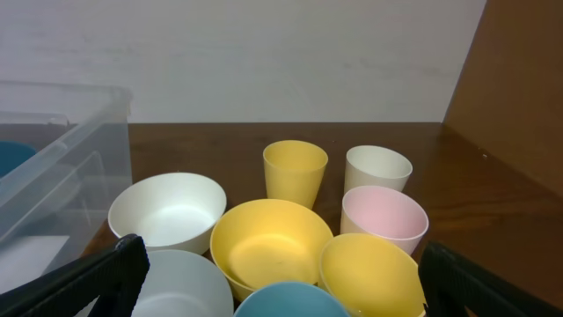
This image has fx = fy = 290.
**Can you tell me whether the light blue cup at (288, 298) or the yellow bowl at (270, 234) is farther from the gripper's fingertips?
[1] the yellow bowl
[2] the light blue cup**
[1]

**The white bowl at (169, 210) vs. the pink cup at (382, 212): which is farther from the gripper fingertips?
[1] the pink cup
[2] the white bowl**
[2]

